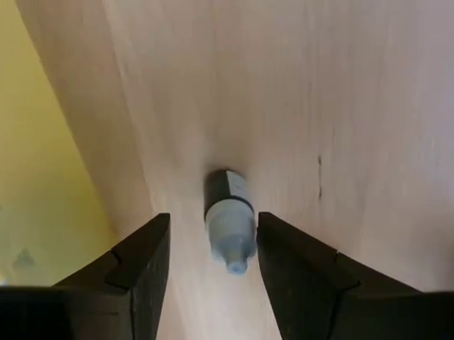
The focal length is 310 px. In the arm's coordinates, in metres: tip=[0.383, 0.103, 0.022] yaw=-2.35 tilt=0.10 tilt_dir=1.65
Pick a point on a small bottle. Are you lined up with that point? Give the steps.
Small bottle: at (228, 207)
Where the gripper would land: (216, 226)
Offset right in the picture ≈ 0.004 m
Offset up in the picture ≈ 0.007 m
Picture right, in the arm's axes = (cos(yaw), sin(yaw)) = (cos(-2.35), sin(-2.35)) = (-0.703, -0.711)
Picture up, in the arm's axes = (-sin(yaw), cos(yaw)) = (0.711, -0.703)
Move = offset right × picture right + offset up × picture up = 0.004 × (-0.703, -0.711) + 0.007 × (0.711, -0.703) = (0.002, -0.008) m
Goal = tip + move = (0.383, 0.103) + (0.002, -0.008) = (0.385, 0.095) m
Distance to move = √(0.002² + (-0.008)²) = 0.008 m
Lined up (within 0.02 m)? 0.008 < 0.02, so yes
